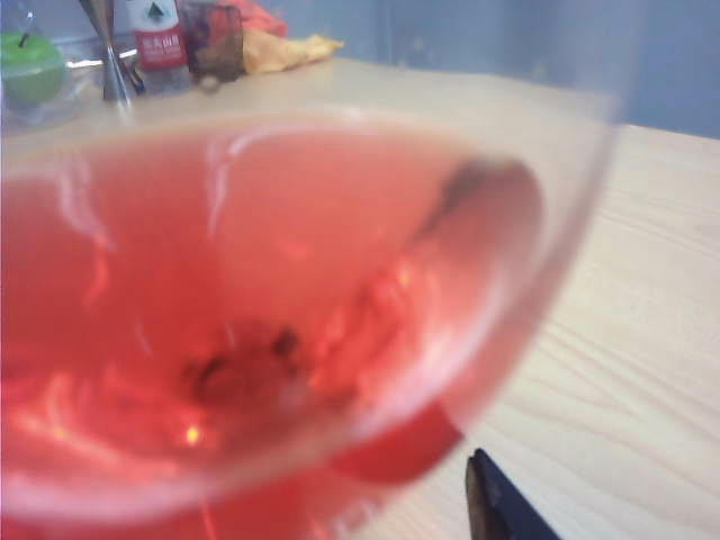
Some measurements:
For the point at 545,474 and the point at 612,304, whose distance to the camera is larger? The point at 612,304
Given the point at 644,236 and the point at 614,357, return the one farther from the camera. The point at 644,236
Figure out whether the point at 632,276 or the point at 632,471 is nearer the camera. The point at 632,471
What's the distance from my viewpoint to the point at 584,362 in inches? About 9.5 inches
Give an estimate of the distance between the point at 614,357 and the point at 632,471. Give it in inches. About 2.7 inches
